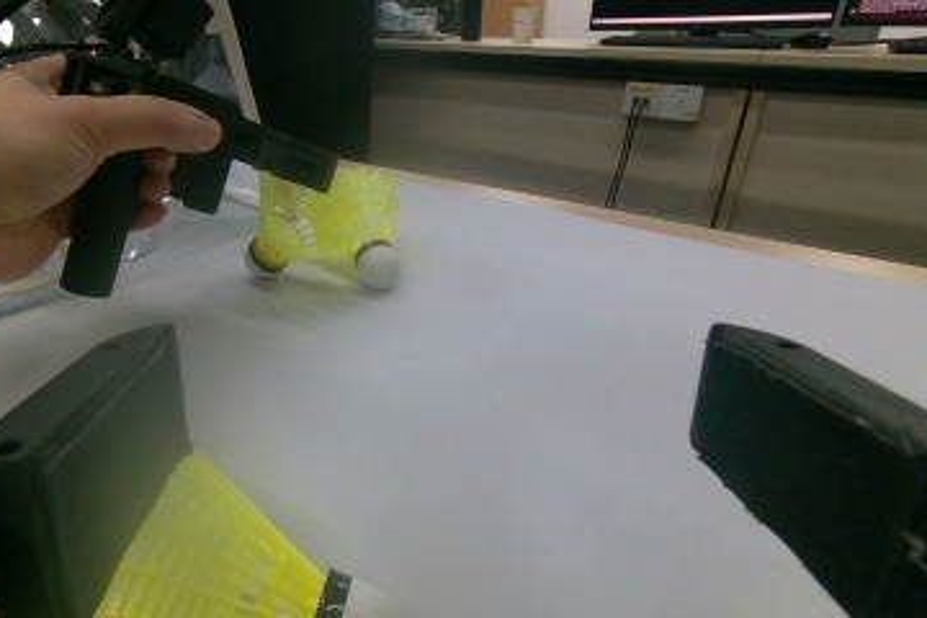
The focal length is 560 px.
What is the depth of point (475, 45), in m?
1.566
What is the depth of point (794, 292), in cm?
33.8
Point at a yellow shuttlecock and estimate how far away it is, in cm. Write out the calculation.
Location: (338, 225)
Opposite edges: (261, 227), (395, 227)
Size in the image = 395 - 261 = 134 px
Real size ~ 8.4 cm
Depth = focal length * real size / size in the image = 560 * 8.4 / 134 = 35.1 cm
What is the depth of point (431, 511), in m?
0.191
